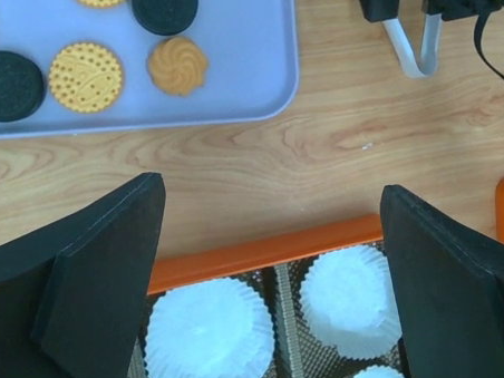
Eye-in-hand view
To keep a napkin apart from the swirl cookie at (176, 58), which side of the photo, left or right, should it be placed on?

right

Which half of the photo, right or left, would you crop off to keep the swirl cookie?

right

